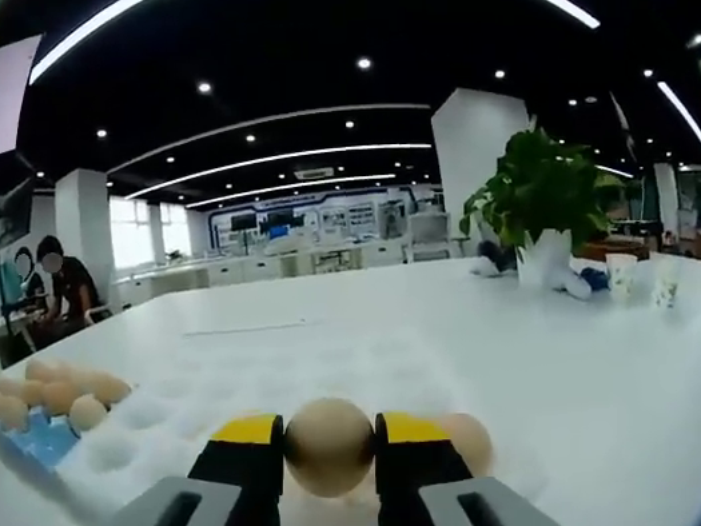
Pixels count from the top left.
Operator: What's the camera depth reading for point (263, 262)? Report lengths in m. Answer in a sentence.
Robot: It's about 2.67 m away.
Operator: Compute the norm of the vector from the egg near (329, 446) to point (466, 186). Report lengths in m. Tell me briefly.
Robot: approx 3.72 m
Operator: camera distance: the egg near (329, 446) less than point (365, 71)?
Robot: Yes.
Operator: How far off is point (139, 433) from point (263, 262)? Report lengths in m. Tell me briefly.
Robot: Approximately 2.64 m.
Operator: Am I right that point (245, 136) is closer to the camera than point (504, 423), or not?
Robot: No.
